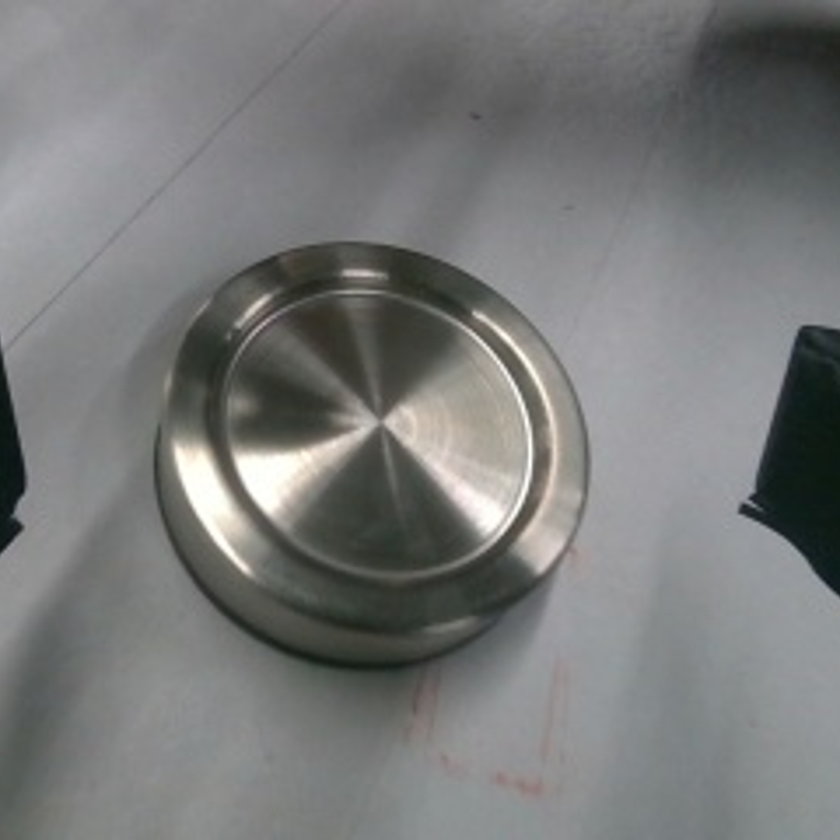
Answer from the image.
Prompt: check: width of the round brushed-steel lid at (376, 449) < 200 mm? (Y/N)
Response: Y.

